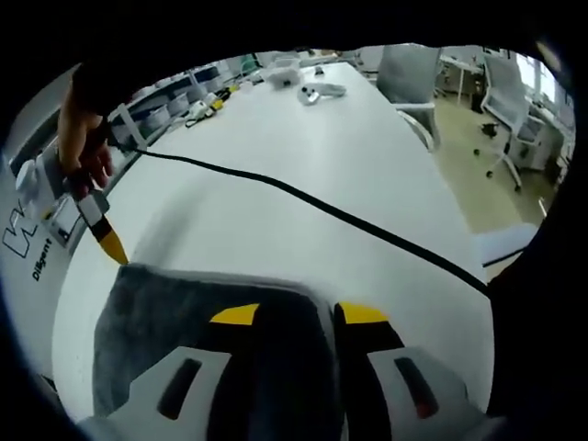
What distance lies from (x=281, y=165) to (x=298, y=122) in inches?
6.32

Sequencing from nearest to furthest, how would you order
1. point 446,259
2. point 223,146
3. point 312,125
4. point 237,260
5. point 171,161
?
1. point 446,259
2. point 237,260
3. point 312,125
4. point 223,146
5. point 171,161

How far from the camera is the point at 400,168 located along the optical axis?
0.212 meters

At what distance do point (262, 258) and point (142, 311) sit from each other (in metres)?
0.165

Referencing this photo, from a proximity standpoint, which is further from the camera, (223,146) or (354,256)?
(223,146)

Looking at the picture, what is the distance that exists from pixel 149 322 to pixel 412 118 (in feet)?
3.520

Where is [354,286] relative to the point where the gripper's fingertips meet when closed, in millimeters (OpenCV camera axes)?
(46, 1, 17)

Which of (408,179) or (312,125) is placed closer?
(408,179)

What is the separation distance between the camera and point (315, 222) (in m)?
0.191

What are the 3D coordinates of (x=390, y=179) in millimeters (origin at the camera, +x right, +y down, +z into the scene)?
(107, -47, 204)

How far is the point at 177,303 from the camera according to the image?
0.154 metres

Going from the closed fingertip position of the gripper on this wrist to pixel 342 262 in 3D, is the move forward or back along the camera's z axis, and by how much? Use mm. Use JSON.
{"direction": "forward", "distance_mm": 33}

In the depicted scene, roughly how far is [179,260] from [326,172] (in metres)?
0.215

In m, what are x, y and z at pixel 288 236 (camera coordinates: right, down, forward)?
(-0.008, 0.016, 0.189)

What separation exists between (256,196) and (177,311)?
16.5 centimetres

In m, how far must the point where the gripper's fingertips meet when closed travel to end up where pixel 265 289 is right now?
0.030

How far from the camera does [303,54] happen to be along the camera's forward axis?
2.183 metres

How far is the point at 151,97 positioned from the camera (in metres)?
1.994

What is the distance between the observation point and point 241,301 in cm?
14.3

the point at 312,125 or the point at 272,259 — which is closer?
the point at 272,259

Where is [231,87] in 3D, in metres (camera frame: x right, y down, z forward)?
(-0.373, -0.753, 0.882)

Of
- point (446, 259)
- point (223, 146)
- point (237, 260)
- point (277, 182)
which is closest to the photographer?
point (446, 259)

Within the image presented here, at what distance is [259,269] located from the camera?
6.80 inches

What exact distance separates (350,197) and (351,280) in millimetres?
92

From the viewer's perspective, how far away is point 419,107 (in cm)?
47.2

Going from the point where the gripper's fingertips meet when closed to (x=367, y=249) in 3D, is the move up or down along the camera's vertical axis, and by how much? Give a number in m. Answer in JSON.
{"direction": "up", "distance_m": 0.025}

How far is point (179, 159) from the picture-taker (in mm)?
453
